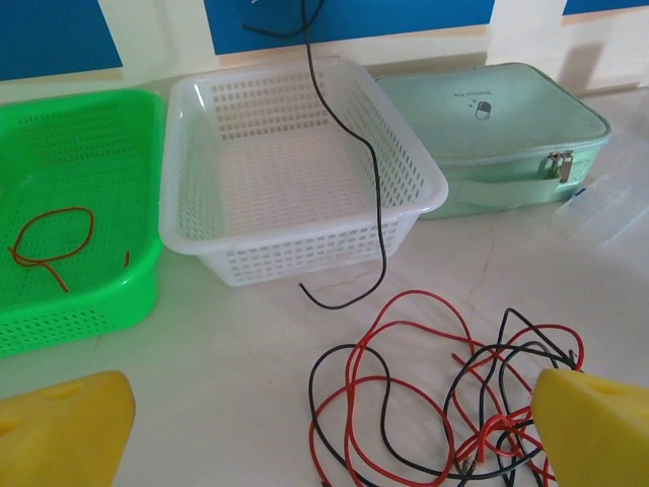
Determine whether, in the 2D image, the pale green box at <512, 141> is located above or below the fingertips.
Above.
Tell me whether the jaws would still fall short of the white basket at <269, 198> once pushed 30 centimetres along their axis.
Yes.
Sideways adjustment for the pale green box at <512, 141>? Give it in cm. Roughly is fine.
21 centimetres to the right.
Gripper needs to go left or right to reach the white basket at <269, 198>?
Left.
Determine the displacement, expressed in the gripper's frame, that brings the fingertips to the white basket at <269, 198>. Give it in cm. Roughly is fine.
8 centimetres to the left, 10 centimetres down, 42 centimetres forward.
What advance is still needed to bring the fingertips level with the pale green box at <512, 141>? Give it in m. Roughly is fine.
0.39 metres.
